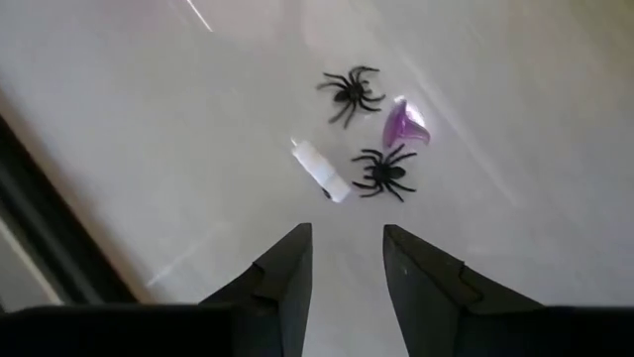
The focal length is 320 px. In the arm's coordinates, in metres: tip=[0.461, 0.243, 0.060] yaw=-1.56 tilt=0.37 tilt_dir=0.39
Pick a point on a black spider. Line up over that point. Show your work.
Black spider: at (353, 93)
Where the gripper would land: (356, 218)
Gap right in the image ≈ -0.001 m
Gap up in the image ≈ 0.064 m
Image right, in the arm's axes = (cos(yaw), sin(yaw)) = (cos(-1.56), sin(-1.56)) = (0.011, -1.000)
Image up, in the arm's axes = (-sin(yaw), cos(yaw)) = (1.000, 0.011)
Move = gap right × image right + gap up × image up = -0.001 × (0.011, -1.000) + 0.064 × (1.000, 0.011) = (0.064, 0.002) m
Target = tip + move = (0.461, 0.243) + (0.064, 0.002) = (0.525, 0.245) m
Length of the move = √(0.064² + 0.002²) = 0.064 m
Lined up before moving (within 0.02 m)? 0.064 ≥ 0.02, so no
